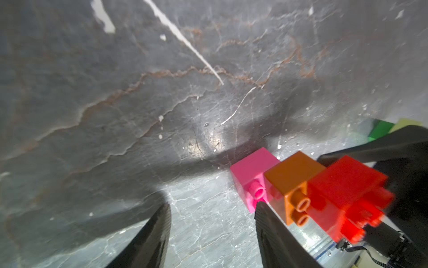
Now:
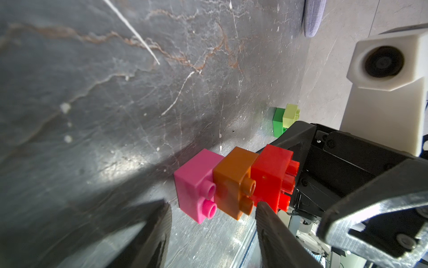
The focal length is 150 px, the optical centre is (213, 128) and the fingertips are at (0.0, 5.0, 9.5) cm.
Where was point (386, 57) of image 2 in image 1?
out of view
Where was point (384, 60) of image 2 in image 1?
out of view
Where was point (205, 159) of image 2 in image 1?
[254, 165]
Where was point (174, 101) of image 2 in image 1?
[232, 113]
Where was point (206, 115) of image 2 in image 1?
[265, 126]
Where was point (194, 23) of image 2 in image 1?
[261, 42]
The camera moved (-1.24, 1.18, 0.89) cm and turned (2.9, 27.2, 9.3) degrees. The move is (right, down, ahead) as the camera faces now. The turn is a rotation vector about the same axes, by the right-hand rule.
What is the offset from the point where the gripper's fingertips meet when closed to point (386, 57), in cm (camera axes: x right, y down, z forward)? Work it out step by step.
Same point in image 1: out of view, so can't triangulate
Estimated depth ≈ 9.9 cm
Right of the camera ≈ 11.4 cm
Down from the camera ≈ -4.4 cm
Offset = (right, down, depth) - fingertips = (11.4, -4.4, 9.9) - (0.0, 5.0, 9.5) = (11.4, -9.4, 0.4) cm
Would the fingertips close on that exact spot? no
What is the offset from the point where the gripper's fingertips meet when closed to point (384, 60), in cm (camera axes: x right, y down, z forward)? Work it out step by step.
Same point in image 1: out of view, so can't triangulate
Estimated depth ≈ 10.0 cm
Right of the camera ≈ 11.4 cm
Down from the camera ≈ -4.2 cm
Offset = (right, down, depth) - fingertips = (11.4, -4.2, 10.0) - (0.0, 5.0, 9.5) = (11.4, -9.2, 0.5) cm
Would the fingertips close on that exact spot? no
